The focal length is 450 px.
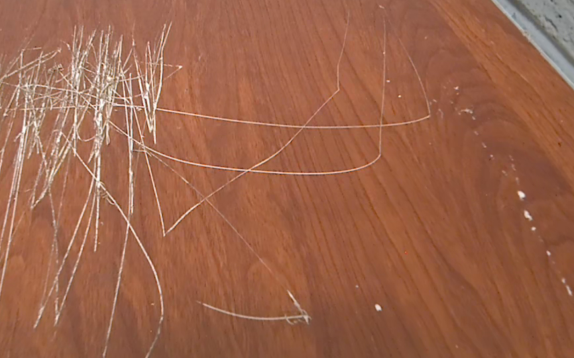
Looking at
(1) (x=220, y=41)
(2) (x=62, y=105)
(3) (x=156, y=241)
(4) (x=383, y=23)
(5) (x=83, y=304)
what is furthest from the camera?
(4) (x=383, y=23)

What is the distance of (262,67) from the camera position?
27.6cm

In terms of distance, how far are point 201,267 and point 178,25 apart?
17.4 centimetres

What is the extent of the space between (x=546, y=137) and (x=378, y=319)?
15.0 cm

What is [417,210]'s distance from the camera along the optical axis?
0.221m

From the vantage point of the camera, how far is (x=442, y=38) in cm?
31.4

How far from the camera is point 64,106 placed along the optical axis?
239 millimetres

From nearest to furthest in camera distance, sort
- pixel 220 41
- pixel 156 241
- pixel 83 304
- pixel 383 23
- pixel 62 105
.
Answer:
pixel 83 304 < pixel 156 241 < pixel 62 105 < pixel 220 41 < pixel 383 23

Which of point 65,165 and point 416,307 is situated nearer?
point 416,307

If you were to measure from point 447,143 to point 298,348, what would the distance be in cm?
13.7

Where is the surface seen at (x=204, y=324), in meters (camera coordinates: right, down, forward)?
(-0.034, 0.054, 0.174)

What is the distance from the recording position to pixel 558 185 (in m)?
0.241

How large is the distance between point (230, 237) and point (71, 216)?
75mm

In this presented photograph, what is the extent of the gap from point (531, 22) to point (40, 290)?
0.395 meters

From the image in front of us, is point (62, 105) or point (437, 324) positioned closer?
point (437, 324)

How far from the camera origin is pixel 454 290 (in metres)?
0.197

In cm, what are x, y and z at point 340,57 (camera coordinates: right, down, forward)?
(3.2, -7.1, 28.9)

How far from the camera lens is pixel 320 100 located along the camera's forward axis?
0.263 meters

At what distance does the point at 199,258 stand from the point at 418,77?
0.175m

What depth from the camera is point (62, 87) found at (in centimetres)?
24.8

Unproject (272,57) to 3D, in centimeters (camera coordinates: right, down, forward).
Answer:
(-1.1, -7.2, 28.4)

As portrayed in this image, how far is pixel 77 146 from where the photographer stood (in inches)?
8.77
